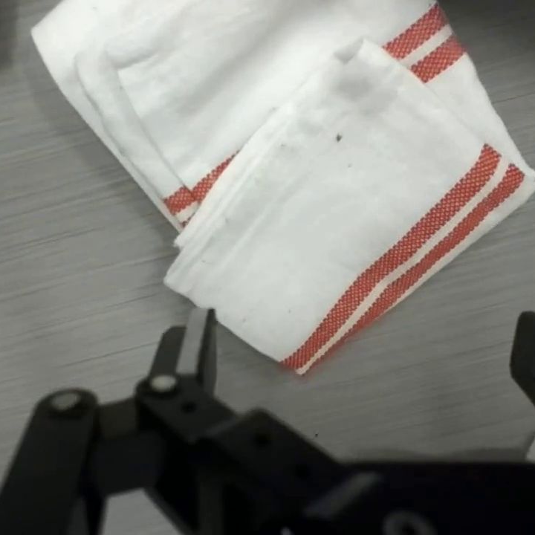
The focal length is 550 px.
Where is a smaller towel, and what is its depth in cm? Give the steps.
Position in the image: (304, 171)
Edge pixels: (153, 203), (451, 32)
Apparent span = sqrt((451 - 153)^2 + (203 - 32)^2) = 344 px
Physical span: about 15.1 cm
Depth = focal length * physical span / apparent span = 550 * 15.1 / 344 = 24.1 cm
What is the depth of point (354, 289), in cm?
26.6
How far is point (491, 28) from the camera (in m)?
0.239
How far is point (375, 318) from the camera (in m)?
0.276
